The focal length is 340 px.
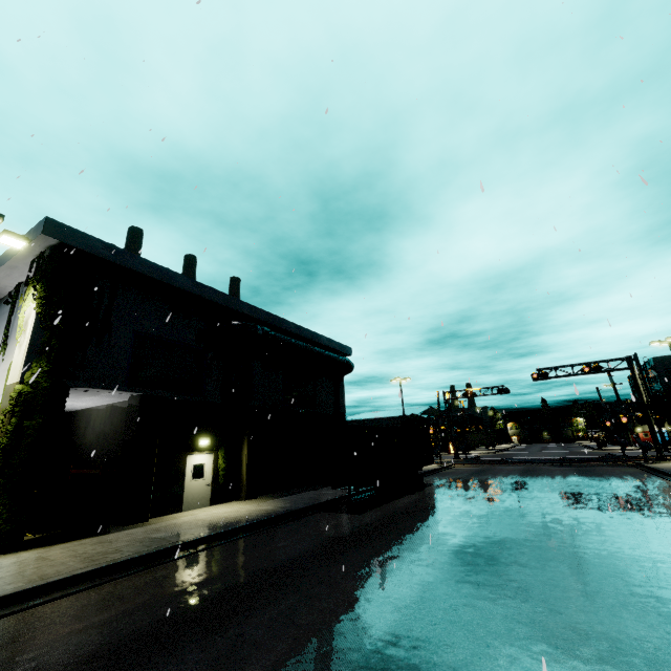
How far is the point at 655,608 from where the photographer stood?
556 centimetres

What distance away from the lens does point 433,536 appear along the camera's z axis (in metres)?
10.4

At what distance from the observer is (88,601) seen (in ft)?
22.6

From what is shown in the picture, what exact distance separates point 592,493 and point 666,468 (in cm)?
1224

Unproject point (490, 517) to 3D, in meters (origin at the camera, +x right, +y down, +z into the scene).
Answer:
(5.74, 6.75, 12.45)

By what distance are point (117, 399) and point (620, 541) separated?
744 inches

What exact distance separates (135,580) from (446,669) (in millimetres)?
7244

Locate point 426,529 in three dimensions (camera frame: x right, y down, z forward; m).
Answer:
(3.01, 6.45, 11.12)

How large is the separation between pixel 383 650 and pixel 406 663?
411 millimetres

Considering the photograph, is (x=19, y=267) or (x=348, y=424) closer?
(x=19, y=267)

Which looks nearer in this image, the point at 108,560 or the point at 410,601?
the point at 410,601

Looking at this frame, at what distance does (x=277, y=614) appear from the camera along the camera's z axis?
595 cm

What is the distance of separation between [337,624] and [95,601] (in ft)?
16.9

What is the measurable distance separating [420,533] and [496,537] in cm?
222

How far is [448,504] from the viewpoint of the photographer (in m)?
15.2

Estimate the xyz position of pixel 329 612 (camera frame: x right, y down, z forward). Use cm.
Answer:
(-10, 491, 594)

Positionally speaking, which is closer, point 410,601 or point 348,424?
point 410,601

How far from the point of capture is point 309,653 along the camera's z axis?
479 centimetres

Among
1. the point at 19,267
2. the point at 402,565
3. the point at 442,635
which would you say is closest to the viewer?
the point at 442,635

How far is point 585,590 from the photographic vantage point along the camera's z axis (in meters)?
6.30

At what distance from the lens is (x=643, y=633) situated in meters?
4.89

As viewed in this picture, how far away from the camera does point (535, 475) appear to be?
24781 mm

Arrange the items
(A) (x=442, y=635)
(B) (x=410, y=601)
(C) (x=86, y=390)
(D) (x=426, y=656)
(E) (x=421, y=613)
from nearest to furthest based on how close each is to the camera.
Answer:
(D) (x=426, y=656) → (A) (x=442, y=635) → (E) (x=421, y=613) → (B) (x=410, y=601) → (C) (x=86, y=390)
